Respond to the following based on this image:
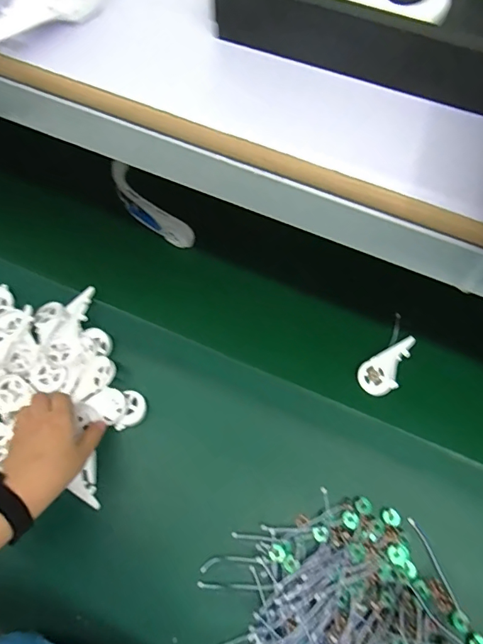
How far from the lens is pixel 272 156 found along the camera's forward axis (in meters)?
0.23

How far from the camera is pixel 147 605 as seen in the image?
0.56 meters

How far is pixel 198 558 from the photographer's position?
0.58 metres

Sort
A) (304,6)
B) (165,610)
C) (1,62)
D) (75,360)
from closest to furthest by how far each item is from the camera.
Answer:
(304,6) < (1,62) < (165,610) < (75,360)

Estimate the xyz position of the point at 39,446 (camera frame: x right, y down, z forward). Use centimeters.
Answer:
(-21.7, 13.1, 51.0)

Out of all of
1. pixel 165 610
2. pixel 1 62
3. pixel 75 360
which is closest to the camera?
pixel 1 62

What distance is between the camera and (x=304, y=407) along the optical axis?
60.5cm

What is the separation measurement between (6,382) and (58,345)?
76mm

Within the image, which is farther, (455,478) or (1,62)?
(455,478)

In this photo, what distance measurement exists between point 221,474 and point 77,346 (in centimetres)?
26.1

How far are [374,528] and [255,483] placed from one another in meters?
0.15

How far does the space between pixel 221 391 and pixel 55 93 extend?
445 millimetres

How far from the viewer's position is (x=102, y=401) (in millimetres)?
617

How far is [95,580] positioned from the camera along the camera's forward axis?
563 mm

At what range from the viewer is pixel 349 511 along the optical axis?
0.59m

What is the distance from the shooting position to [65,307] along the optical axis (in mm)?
667

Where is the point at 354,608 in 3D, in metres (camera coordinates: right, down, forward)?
(0.125, 0.313, 0.537)

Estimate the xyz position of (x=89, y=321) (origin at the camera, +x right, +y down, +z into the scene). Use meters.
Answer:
(-0.216, -0.004, 0.653)

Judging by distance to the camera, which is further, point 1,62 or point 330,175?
point 1,62

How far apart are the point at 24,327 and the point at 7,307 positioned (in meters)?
0.06

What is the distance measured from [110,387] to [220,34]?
478mm

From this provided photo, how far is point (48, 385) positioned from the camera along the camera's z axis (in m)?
0.62

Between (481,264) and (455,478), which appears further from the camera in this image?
(455,478)
